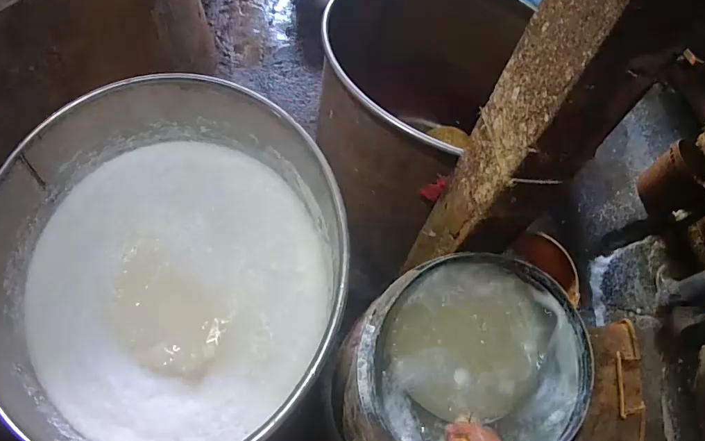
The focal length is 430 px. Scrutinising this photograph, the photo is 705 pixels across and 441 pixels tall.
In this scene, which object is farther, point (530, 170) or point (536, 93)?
point (530, 170)

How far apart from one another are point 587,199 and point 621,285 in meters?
0.428

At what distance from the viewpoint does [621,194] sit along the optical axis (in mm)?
1787

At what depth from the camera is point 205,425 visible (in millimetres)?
707

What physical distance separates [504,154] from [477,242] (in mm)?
226

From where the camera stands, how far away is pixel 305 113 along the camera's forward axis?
69.42 inches

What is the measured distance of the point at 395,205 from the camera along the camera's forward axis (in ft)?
3.460

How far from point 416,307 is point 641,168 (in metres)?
1.856

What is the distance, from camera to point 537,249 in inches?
47.86

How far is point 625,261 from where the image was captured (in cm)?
161.5

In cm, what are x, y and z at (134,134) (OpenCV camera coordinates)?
(-51.7, -20.5, 90.4)

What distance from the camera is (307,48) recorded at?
194.5 cm

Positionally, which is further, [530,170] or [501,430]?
[501,430]

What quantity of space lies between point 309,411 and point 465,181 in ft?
2.548

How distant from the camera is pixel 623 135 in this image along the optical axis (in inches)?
76.73

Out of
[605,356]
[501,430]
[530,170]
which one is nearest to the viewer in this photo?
[530,170]

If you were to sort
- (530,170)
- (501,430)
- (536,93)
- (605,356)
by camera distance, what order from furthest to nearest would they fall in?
(605,356) → (501,430) → (530,170) → (536,93)

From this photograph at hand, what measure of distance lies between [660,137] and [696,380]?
58.88 inches

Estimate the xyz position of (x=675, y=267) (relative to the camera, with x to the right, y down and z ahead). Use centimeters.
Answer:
(160.6, 22.2, 168.5)

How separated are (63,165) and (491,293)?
0.952 m

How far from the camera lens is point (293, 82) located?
5.996 feet

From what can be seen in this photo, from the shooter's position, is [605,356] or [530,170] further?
[605,356]

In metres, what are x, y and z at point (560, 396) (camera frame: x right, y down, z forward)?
(0.369, 0.316, 0.657)
